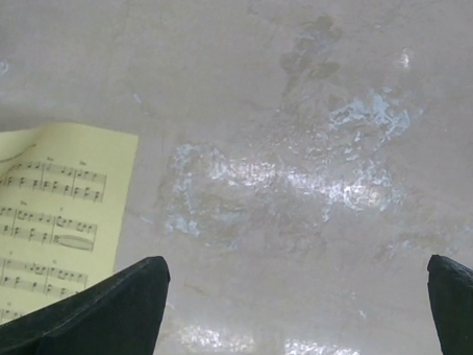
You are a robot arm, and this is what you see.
Is the yellow music sheet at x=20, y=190 at a distance of less than 18 inches from the tips of the gripper fingers?
yes
